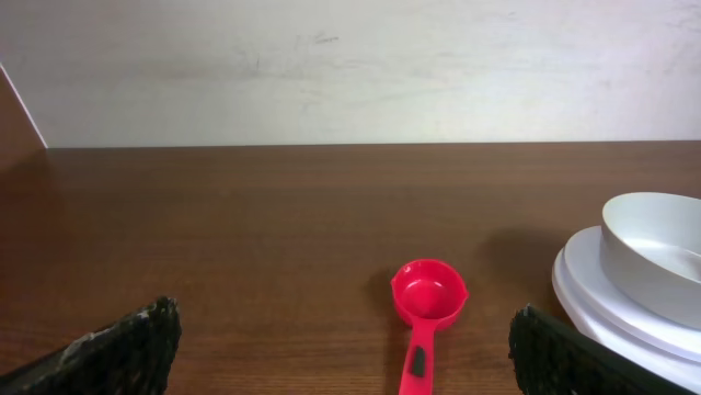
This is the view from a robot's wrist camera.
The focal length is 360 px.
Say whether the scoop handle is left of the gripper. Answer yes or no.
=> no
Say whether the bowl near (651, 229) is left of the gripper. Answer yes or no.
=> no
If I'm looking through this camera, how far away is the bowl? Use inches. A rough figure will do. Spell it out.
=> twelve inches
